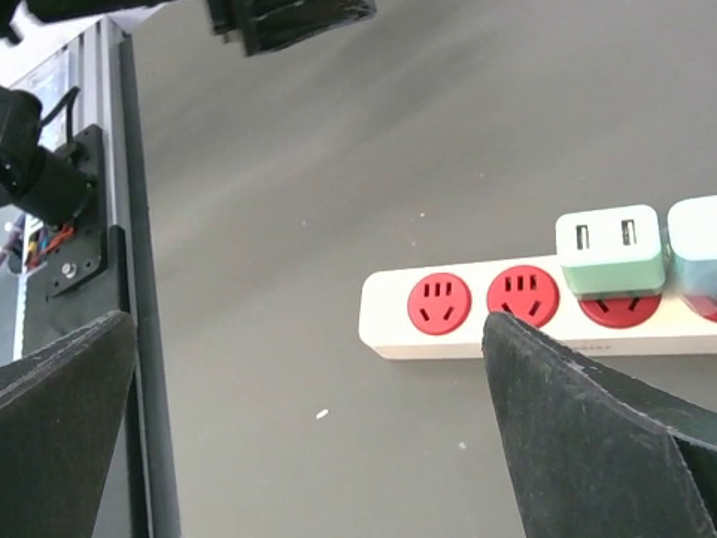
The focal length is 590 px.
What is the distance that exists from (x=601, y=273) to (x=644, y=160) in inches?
4.58

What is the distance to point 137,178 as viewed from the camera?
21.88 inches

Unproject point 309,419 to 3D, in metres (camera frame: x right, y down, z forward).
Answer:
(-0.031, 0.094, 0.367)

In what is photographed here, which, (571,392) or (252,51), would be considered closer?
(571,392)

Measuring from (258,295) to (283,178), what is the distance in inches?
3.94

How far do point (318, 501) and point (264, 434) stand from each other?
58 mm

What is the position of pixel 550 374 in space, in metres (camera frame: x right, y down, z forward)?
(0.035, 0.019, 0.110)

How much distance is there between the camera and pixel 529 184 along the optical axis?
0.364 meters

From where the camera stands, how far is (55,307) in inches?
20.43

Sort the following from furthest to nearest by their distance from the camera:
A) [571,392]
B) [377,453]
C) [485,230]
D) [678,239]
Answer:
[485,230] > [377,453] > [678,239] > [571,392]

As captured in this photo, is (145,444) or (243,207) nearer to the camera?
(145,444)

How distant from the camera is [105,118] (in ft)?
2.028

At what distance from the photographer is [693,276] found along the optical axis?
246 mm

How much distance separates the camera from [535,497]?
0.118 m

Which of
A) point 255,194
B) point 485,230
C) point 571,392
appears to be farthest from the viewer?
point 255,194

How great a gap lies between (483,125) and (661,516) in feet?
1.140

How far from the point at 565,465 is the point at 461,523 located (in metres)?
0.223

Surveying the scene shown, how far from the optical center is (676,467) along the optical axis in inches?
2.87

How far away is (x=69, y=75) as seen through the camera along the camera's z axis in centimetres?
70.3

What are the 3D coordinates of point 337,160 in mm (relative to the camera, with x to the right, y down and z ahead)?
(-16, -83, 444)

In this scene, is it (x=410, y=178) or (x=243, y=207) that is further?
(x=243, y=207)

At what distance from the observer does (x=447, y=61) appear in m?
0.434
